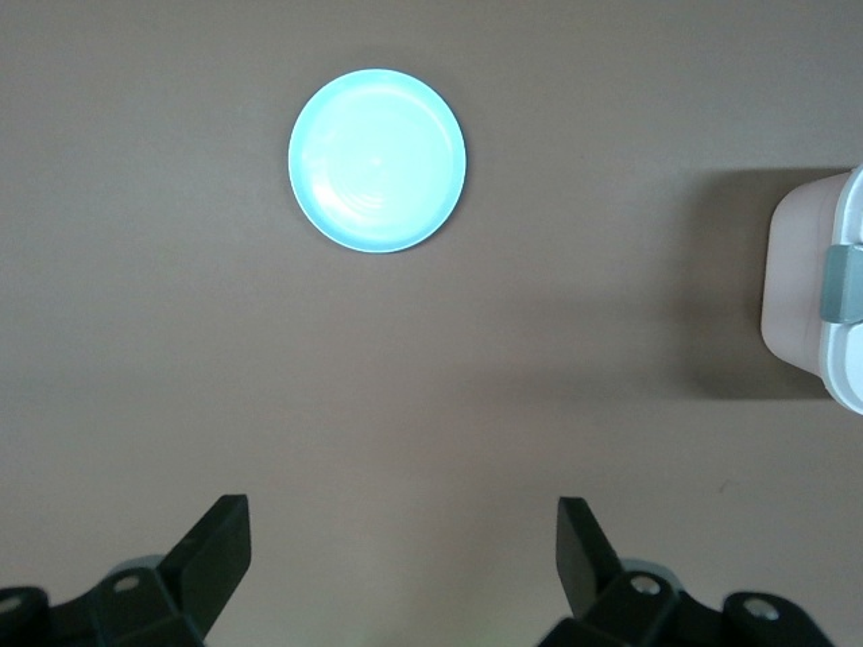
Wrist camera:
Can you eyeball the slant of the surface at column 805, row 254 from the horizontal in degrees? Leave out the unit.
82
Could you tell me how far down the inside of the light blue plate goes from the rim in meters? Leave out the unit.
0.013
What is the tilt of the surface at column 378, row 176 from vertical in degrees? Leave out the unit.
88
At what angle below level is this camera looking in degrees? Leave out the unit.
82
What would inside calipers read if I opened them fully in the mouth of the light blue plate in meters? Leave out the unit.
0.173
